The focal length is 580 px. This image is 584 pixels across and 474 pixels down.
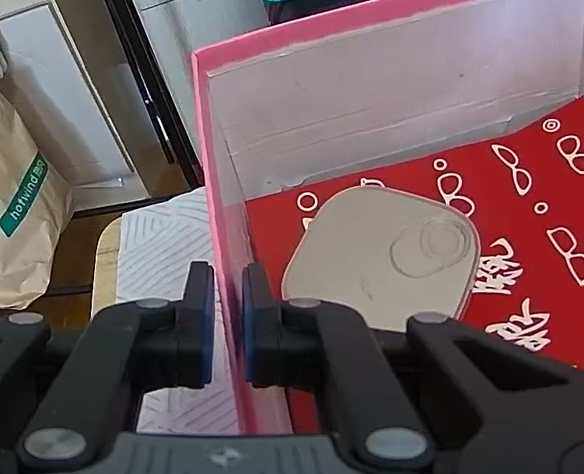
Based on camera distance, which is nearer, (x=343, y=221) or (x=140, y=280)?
(x=343, y=221)

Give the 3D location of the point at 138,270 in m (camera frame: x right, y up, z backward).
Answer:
(-0.083, -0.019, -0.309)

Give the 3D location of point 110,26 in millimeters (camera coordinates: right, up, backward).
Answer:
(-398, 459, -1176)

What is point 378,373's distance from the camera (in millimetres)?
81

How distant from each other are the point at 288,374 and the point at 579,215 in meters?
0.203

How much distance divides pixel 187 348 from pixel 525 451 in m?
0.059

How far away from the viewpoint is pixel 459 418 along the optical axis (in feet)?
0.246

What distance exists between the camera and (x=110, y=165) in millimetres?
1266

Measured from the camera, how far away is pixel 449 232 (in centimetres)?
24.2

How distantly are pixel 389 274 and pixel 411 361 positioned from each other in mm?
137

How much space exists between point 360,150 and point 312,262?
0.252ft

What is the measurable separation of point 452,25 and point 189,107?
898mm

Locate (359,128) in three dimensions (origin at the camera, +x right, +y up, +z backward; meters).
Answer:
(0.033, 0.052, -0.279)

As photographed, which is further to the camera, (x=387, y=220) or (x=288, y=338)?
(x=387, y=220)

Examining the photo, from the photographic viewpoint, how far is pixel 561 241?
246 mm

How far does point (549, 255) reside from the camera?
0.244m

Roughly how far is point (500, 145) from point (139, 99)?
1136 millimetres

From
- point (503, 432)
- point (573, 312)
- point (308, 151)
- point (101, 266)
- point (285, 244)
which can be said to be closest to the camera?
point (503, 432)

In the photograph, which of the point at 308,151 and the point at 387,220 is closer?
the point at 387,220

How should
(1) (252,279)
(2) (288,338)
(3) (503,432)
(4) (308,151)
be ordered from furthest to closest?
1. (4) (308,151)
2. (1) (252,279)
3. (2) (288,338)
4. (3) (503,432)

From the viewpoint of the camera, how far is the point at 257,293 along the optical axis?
0.120 meters

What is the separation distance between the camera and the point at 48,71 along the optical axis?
1077mm

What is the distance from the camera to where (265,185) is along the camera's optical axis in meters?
0.293
